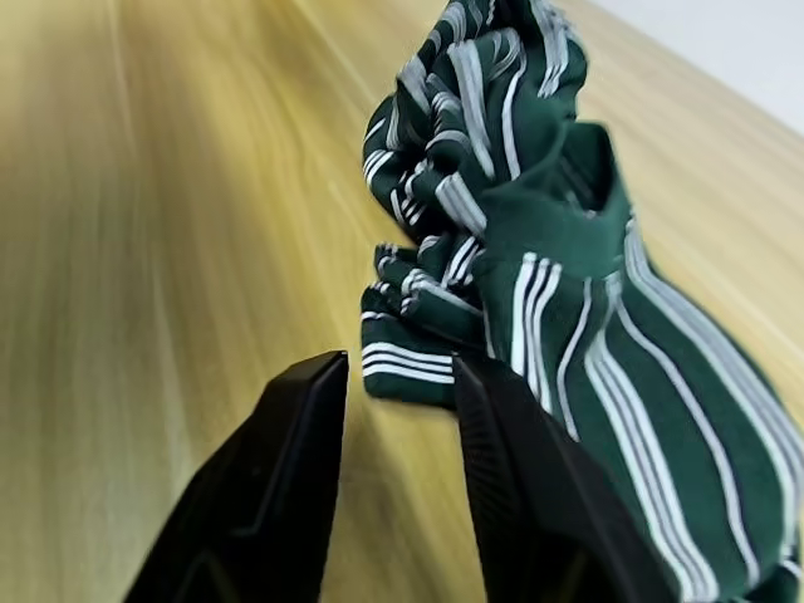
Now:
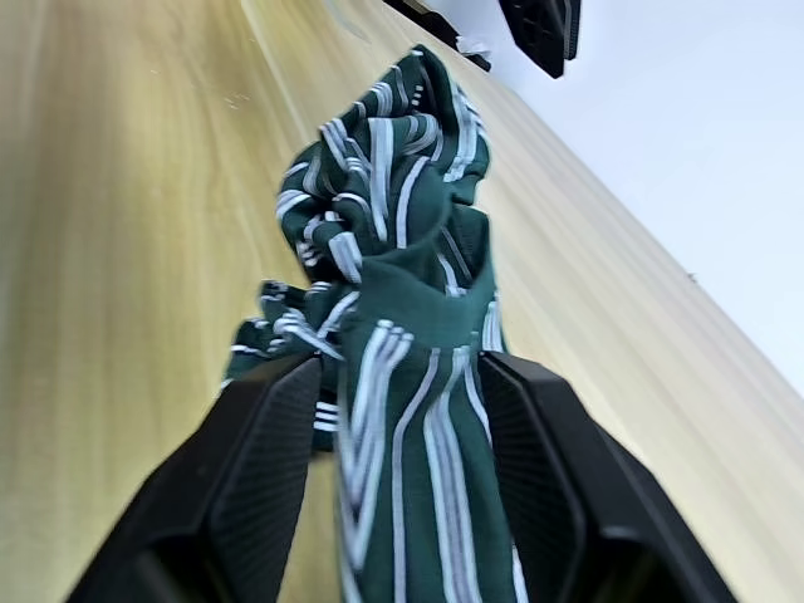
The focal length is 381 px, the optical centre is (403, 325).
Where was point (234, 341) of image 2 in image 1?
[362, 308]
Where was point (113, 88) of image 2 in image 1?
[196, 97]
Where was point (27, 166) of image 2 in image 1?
[147, 184]
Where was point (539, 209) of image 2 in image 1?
[638, 114]
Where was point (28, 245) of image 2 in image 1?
[168, 253]
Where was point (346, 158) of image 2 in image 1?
[430, 98]
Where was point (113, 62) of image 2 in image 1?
[189, 73]
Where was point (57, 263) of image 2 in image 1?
[195, 264]
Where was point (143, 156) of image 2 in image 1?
[238, 153]
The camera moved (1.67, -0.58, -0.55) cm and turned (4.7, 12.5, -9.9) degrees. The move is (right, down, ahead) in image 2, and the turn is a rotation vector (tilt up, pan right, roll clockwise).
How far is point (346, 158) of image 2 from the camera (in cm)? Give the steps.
In image 1: (430, 98)
Lens distortion: small
Without the rotation = (430, 98) rotated by (-4.7, -12.5, 9.9) degrees = (382, 139)
Shift in x = 382 - 346 = 36 px
Pixels from centre = 382 - 403 = -21 px
Depth = (focal length * move right - pixels from centre * move ahead) / shift = (381 * 1.67 - (-21) * (-0.55)) / 36 = (636.27 - 11.55) / 36 = 624.72 / 36 = 17.4 cm
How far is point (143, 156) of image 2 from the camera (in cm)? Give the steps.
In image 1: (238, 153)
Lens distortion: small
Without the rotation = (238, 153) rotated by (-4.7, -12.5, 9.9) degrees = (171, 137)
Shift in x = 171 - 143 = 28 px
Pixels from centre = 171 - 403 = -232 px
Depth = (focal length * move right - pixels from centre * move ahead) / shift = (381 * 1.67 - (-232) * (-0.55)) / 28 = (636.27 - 127.6) / 28 = 508.67 / 28 = 18.2 cm
